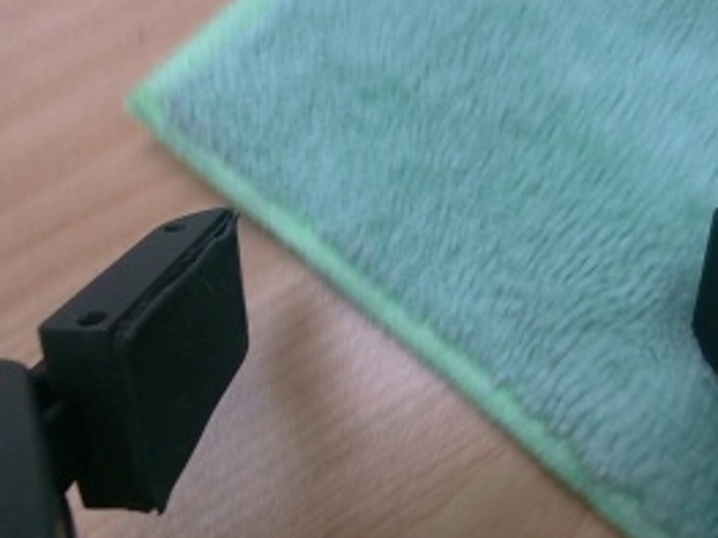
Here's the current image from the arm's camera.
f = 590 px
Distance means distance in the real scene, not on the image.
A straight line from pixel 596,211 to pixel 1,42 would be 14.6 cm long.
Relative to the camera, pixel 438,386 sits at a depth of 10.7 cm.
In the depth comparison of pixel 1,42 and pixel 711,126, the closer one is pixel 711,126.
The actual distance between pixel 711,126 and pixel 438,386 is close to 7.1 cm.
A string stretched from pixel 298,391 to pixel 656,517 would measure 6.4 cm.
